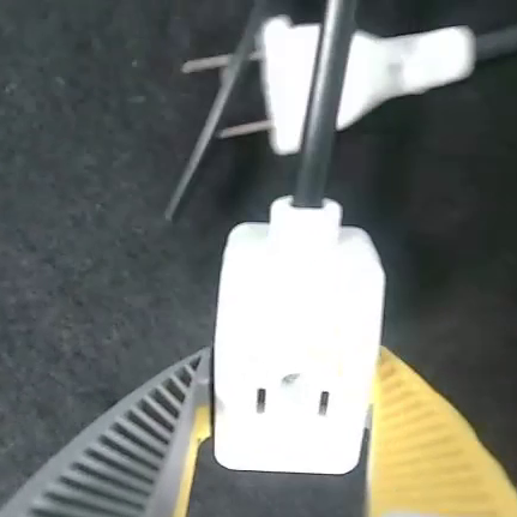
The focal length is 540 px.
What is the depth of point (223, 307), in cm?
10.0
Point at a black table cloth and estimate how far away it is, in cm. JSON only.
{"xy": [38, 144], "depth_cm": 11.6}
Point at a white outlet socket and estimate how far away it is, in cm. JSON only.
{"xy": [296, 300], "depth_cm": 9.7}
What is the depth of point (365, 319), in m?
0.099
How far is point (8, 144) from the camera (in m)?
0.116
